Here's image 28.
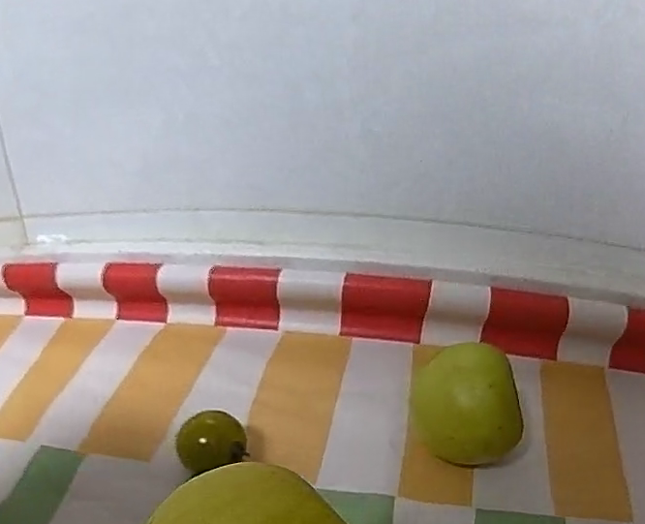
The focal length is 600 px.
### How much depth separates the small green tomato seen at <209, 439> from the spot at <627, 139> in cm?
5.0

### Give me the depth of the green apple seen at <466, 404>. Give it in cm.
22.0

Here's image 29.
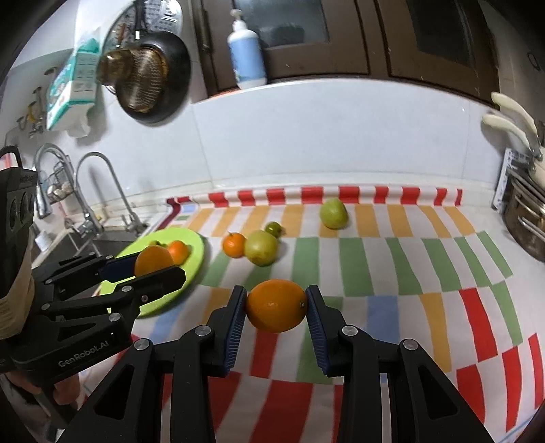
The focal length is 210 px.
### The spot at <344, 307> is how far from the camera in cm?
22.8

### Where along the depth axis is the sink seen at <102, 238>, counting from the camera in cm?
52.8

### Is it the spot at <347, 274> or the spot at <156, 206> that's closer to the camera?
spot at <347, 274>

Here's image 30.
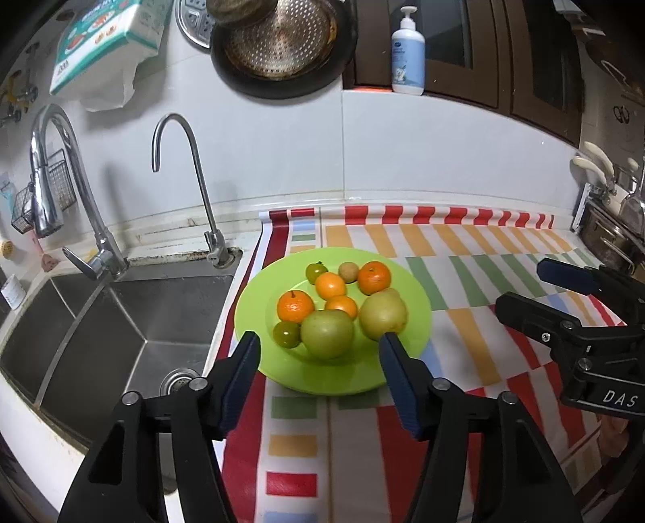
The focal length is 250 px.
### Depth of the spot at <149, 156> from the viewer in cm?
36.0

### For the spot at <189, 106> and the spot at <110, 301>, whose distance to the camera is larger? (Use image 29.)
spot at <189, 106>

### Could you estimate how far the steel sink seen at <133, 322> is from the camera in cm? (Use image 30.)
46.0

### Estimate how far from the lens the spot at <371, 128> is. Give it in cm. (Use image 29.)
32.6

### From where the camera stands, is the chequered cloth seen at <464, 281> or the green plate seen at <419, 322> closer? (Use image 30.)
green plate

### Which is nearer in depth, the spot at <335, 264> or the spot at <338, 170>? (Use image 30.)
spot at <335, 264>

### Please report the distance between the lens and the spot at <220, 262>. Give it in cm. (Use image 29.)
32.5

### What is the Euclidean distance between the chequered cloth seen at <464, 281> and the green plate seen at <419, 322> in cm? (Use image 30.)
12.8

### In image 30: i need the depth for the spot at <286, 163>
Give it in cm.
40.0

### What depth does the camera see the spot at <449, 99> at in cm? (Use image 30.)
36.0

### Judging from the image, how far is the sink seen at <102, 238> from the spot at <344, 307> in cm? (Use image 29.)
73.2

